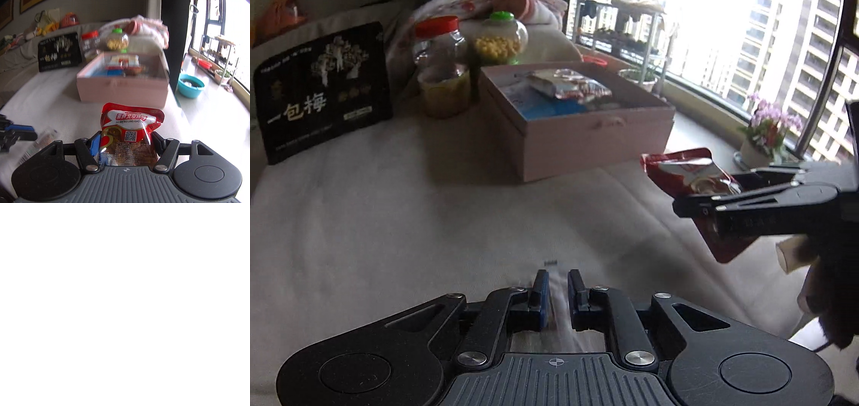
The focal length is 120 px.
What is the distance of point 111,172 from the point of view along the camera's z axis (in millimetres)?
52

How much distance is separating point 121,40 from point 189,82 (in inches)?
50.26

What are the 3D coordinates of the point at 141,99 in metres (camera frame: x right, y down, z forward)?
(0.033, -0.004, 0.244)

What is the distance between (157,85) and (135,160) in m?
0.154

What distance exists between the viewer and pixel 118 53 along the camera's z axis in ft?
1.227

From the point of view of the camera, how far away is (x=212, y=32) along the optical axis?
1827mm

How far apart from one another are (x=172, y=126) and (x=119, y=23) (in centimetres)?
50.1

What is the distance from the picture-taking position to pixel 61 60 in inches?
17.80

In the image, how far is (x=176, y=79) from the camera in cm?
114.5

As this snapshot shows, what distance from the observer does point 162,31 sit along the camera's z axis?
0.488 meters

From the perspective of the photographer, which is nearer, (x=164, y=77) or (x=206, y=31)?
(x=164, y=77)

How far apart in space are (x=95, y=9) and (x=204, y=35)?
218.1 cm

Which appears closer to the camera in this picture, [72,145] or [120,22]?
[72,145]

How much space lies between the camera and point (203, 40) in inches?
75.15

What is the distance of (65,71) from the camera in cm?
44.2

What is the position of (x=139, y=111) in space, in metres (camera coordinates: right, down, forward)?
(0.018, 0.012, 0.147)

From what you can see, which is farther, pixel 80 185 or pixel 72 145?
pixel 72 145

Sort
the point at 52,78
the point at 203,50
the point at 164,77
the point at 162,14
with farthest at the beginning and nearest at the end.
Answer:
1. the point at 203,50
2. the point at 162,14
3. the point at 52,78
4. the point at 164,77

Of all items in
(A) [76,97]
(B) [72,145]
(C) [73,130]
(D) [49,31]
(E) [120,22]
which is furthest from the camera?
(D) [49,31]

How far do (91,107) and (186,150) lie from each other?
22.3cm

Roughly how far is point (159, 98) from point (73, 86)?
0.260 m

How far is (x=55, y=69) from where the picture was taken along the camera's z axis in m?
0.468

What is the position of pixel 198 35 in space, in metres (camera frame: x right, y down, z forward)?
(2.026, -1.862, 2.422)
